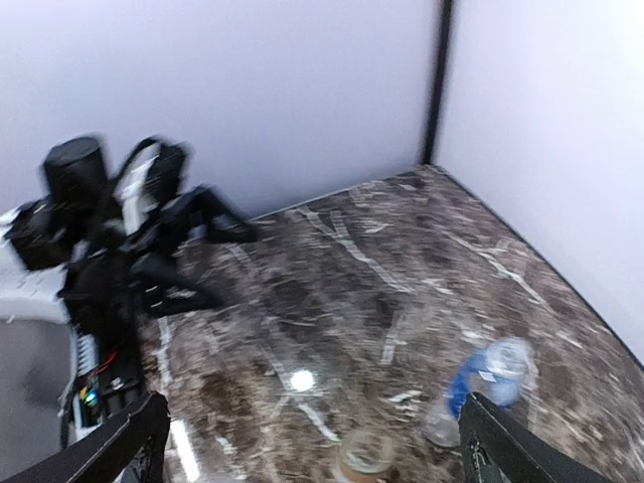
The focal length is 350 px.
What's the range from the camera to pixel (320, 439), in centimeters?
Somewhere near 37.1 centimeters.

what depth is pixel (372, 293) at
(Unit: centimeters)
Somewhere near 52.5 centimeters.

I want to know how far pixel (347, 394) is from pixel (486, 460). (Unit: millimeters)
About 361 millimeters.

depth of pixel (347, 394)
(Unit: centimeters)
That's 41.2 centimeters.

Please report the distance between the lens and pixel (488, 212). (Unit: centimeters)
Close to 65.5 centimeters.

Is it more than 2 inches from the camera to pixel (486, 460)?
yes

